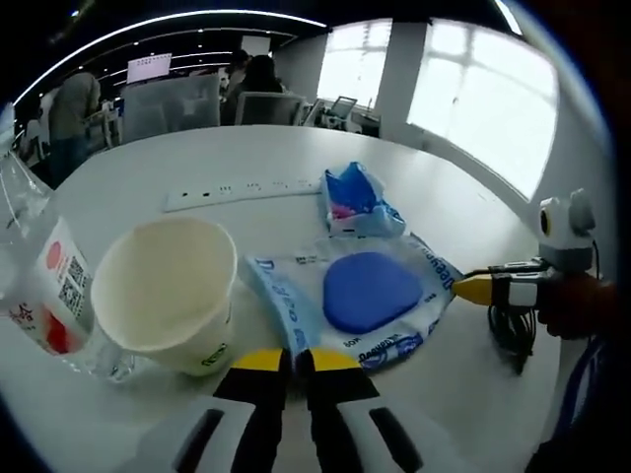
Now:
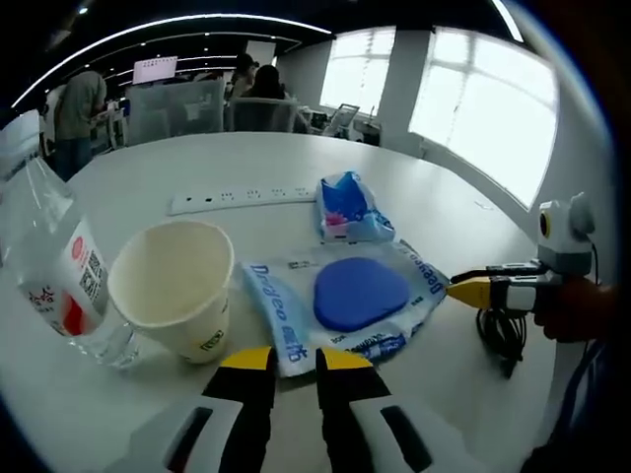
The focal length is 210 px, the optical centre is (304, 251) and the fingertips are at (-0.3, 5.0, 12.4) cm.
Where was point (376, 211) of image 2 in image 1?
[384, 203]
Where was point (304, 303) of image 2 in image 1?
[313, 302]
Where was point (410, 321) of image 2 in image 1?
[426, 319]
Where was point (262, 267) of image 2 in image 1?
[268, 262]
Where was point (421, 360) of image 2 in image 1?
[436, 359]
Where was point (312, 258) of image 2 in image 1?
[320, 253]
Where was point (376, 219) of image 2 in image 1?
[386, 211]
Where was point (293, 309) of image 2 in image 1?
[302, 310]
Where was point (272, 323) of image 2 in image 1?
[284, 324]
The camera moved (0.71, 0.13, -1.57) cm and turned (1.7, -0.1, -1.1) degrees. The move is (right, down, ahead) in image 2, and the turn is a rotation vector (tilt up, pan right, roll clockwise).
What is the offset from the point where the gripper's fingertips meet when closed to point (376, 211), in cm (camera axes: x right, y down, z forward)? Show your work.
Same point in image 1: (384, 203)
Lens distortion: small
Corrected for the turn = (384, 203) rotated by (-1.7, 0.1, 1.1) degrees = (385, 211)
Shift in x = 385 - 376 = 9 px, too small to triangulate
Depth by eye ≈ 26.6 cm
Right of the camera ≈ 9.6 cm
Down from the camera ≈ -5.3 cm
From the fingertips = (right, down, depth) - fingertips = (9.6, -5.3, 26.6) - (-0.3, 5.0, 12.4) = (9.9, -10.3, 14.2) cm
Would closing now pinch that exact spot? no
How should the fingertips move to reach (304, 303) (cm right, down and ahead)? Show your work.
Same point in image 1: (313, 302)
Lens distortion: small
Corrected for the turn = (313, 302) rotated by (-1.7, 0.1, 1.1) degrees = (312, 309)
Shift in x = 312 - 304 = 8 px, too small to triangulate
Depth by eye ≈ 17.4 cm
Right of the camera = (x - centre x) * depth / focal length = (304 - 304) * 17.4 / 210 = 0.0 cm
Down from the camera = (y - centre y) * depth / focal length = (303 - 251) * 17.4 / 210 = 4.3 cm
From the fingertips = (right, down, depth) - fingertips = (0.0, 4.3, 17.4) - (-0.3, 5.0, 12.4) = (0.3, -0.7, 5.0) cm
Would closing now pinch that exact spot? no
